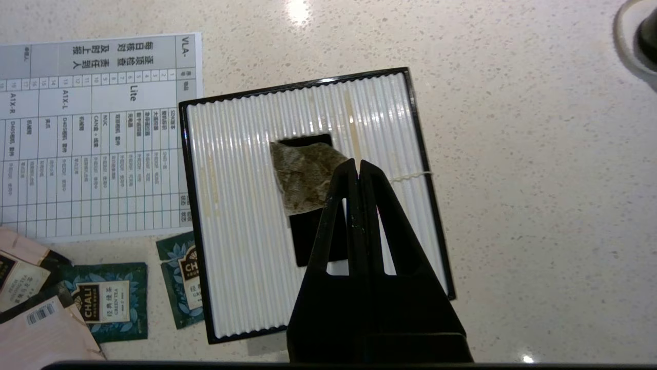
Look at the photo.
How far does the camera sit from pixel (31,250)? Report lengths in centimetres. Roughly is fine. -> Depth: 32 cm.
